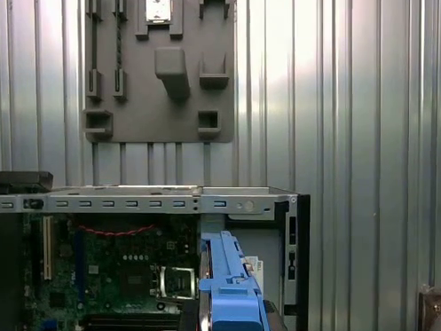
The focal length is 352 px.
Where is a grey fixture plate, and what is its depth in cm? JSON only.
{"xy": [158, 64], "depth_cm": 34.9}
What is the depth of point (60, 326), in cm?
49.3
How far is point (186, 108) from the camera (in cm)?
48.9
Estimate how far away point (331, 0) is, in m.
0.486
